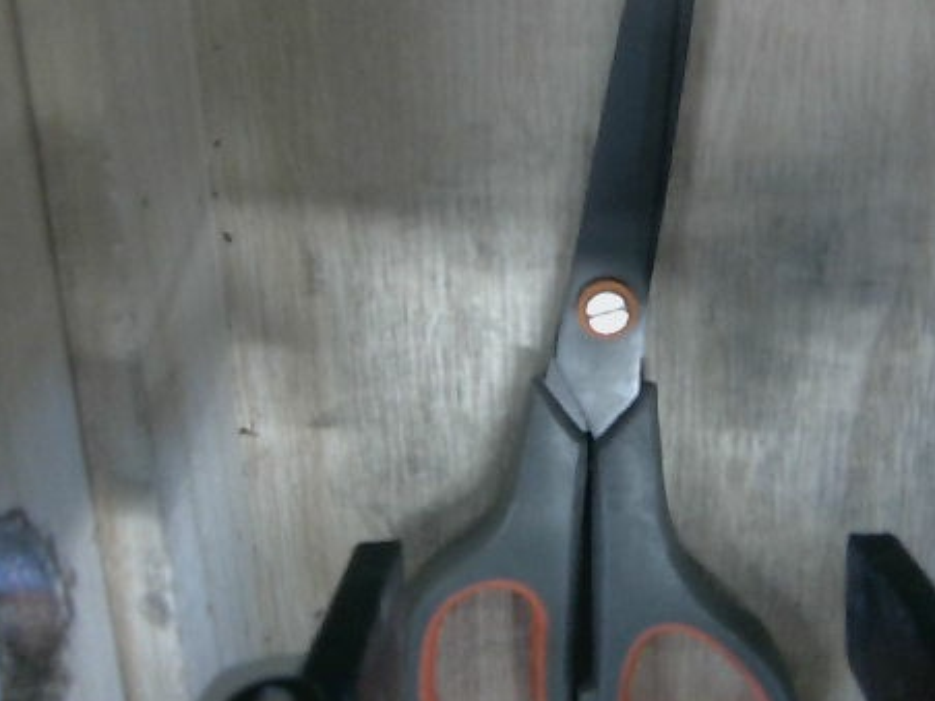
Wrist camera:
To be level with the scissors near (580,526), the gripper must still advance 1.9 cm.
Lining the jaws up with the scissors near (580,526) requires a translation of 0.7 cm left and 0.0 cm up.
